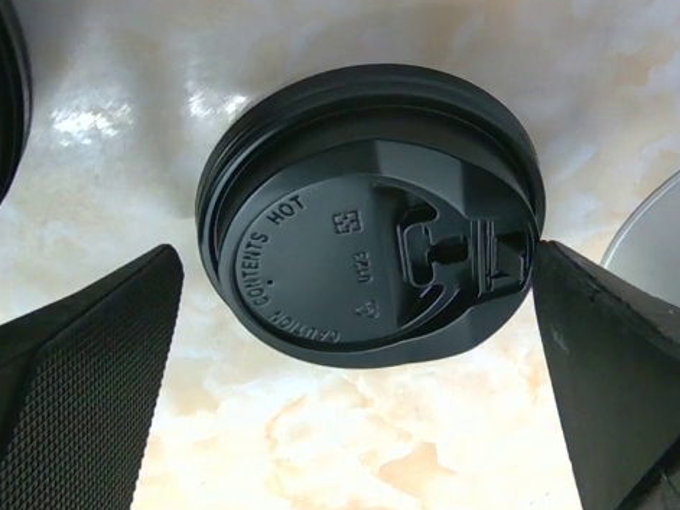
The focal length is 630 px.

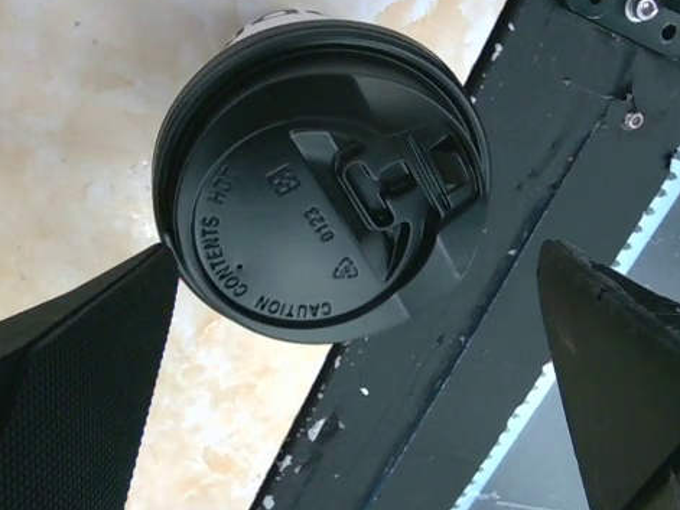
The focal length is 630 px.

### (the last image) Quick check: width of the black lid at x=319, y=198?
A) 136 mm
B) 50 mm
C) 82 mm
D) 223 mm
C) 82 mm

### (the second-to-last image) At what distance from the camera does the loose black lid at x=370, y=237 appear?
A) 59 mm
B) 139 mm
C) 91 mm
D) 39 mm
B) 139 mm

